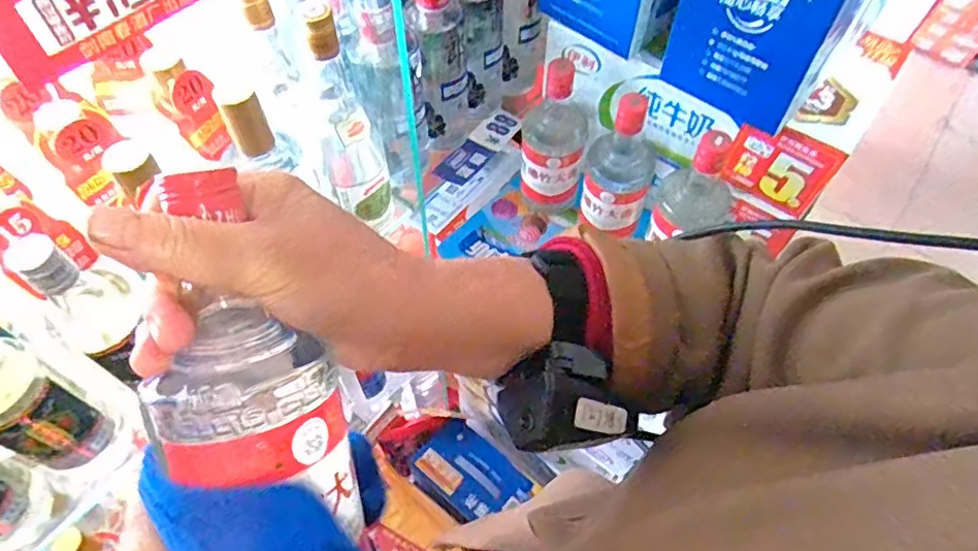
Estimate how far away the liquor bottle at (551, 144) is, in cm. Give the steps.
Edges: (559, 57), (551, 212)
True span ≈ 18.9 cm
Apparent span = √((559 - 551)² + (212 - 57)²) = 155 px
Focal length ≈ 600 px
Depth = focal length × true span / apparent span = 600 × 18.9 / 155 = 73.2 cm
